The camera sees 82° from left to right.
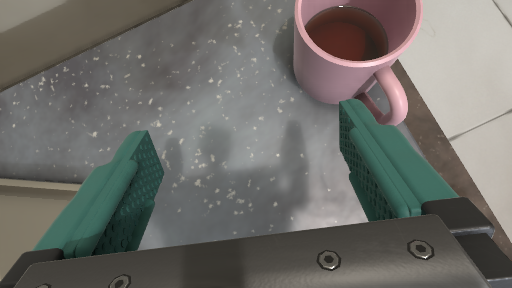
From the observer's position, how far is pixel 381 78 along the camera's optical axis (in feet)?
0.631

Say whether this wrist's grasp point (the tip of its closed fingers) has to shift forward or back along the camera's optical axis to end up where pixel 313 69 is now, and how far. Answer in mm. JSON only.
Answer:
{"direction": "forward", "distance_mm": 58}

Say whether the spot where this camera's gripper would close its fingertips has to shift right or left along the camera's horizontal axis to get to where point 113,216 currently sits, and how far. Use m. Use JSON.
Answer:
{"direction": "left", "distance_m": 0.047}

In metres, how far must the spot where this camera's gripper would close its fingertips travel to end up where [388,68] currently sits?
0.109

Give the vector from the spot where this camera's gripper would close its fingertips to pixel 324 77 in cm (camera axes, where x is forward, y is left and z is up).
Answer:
(5.9, -5.4, 4.5)

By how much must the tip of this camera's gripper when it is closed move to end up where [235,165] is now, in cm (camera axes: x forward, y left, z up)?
(11.2, 1.3, -2.2)

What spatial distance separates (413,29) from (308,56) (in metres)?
0.065

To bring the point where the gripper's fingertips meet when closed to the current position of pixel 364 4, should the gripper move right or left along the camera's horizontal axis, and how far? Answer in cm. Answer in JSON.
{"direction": "right", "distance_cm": 9.1}

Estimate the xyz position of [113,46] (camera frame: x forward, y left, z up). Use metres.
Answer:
(0.298, 0.143, 0.098)

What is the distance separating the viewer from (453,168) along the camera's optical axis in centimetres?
62.8

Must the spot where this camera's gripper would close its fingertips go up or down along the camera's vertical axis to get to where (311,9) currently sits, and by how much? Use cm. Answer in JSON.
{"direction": "up", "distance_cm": 10.2}

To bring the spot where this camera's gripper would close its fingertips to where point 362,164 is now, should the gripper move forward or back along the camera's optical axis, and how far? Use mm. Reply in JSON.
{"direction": "back", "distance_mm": 35}

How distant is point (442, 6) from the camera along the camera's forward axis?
0.776 metres

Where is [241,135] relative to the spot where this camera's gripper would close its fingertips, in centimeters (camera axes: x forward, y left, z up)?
(11.6, 0.8, 0.5)

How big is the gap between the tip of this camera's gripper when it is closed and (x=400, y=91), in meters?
0.107

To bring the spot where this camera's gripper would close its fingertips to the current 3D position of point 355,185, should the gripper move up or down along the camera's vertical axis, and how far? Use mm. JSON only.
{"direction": "down", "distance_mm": 20}

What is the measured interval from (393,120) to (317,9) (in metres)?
0.108

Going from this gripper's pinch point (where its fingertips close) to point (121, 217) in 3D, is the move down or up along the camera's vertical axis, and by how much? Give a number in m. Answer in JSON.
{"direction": "down", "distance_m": 0.031}

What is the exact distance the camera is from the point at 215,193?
0.263 meters

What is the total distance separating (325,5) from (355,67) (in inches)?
3.30
